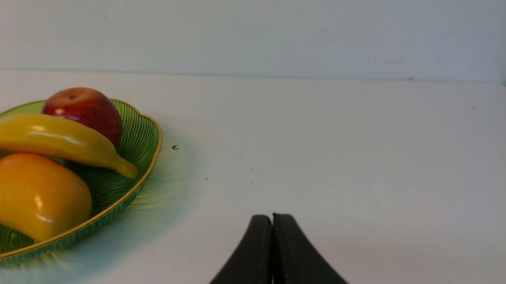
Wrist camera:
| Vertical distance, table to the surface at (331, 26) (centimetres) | 8 |
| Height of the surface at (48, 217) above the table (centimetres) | 5 |
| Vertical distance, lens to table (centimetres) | 26 |
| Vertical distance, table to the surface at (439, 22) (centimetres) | 9 |
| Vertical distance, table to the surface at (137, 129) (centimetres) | 3 |
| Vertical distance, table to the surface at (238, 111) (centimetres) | 0 |
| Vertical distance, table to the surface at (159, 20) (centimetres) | 8 |
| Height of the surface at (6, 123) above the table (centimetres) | 9 |
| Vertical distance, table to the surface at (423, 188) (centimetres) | 0 |
